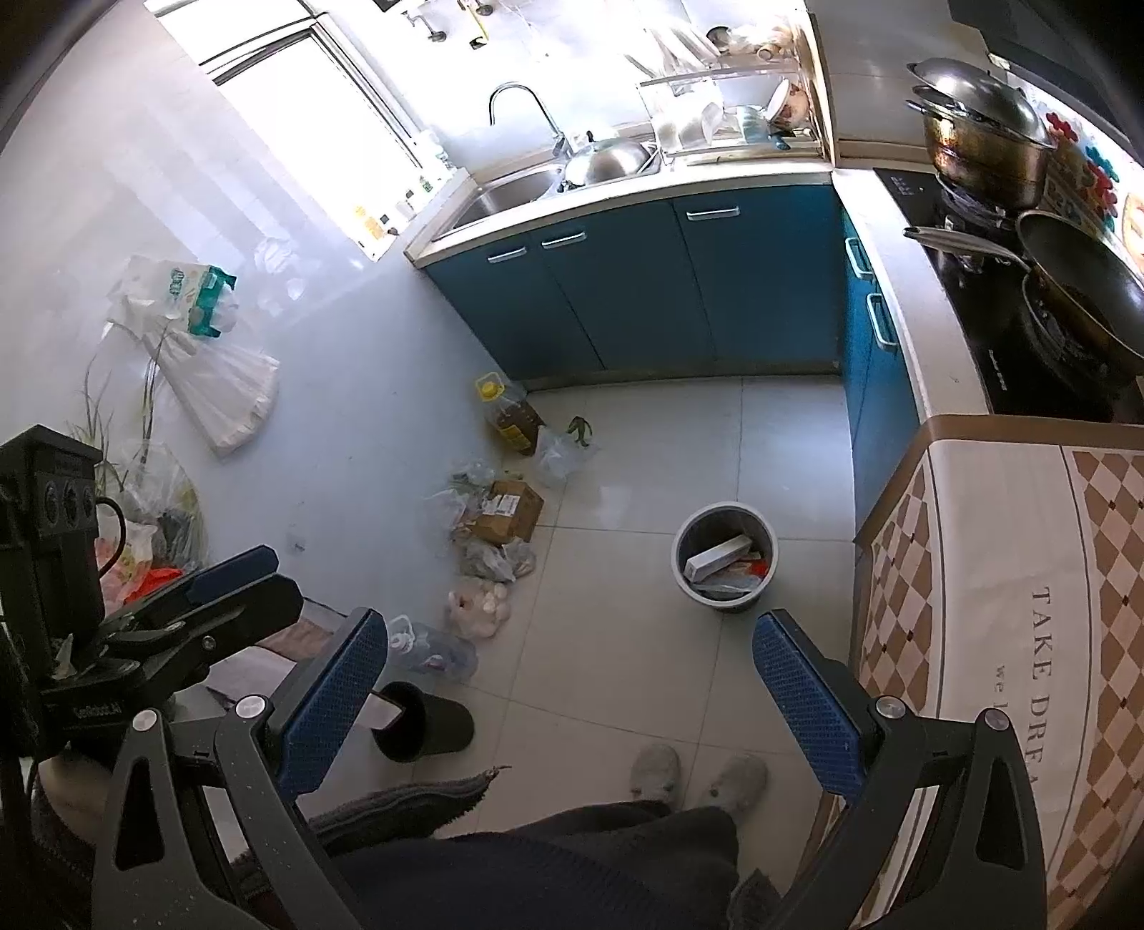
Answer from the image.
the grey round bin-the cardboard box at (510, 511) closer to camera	The grey round bin.
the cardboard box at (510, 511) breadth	0.19m.
